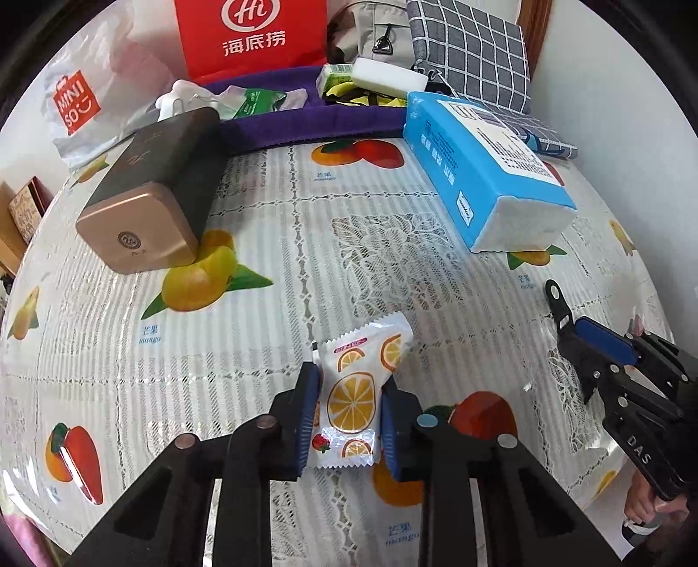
As for point 234,246 and point 300,148, the farther away is point 300,148.
Of point 306,225 and point 423,401, the one nearer the lens is point 423,401.
Seen from the camera, of point 198,131 and point 433,106 the further one is point 433,106.
From where the picture was taken, point 464,341 is about 0.14 metres away.
The straight-line distance between point 198,131 and point 306,225 is 0.11 metres.
